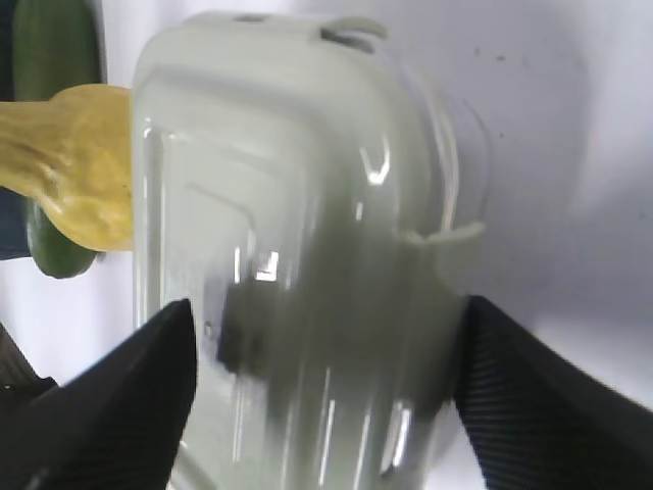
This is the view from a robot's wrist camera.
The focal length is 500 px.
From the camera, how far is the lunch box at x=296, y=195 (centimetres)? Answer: 9.2 cm
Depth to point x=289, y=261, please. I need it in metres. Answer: 0.096 m
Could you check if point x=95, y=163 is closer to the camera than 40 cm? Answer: Yep
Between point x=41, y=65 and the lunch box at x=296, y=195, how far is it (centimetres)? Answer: 23.5 cm
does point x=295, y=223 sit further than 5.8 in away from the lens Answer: Nope
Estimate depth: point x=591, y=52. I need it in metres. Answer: 0.110 m
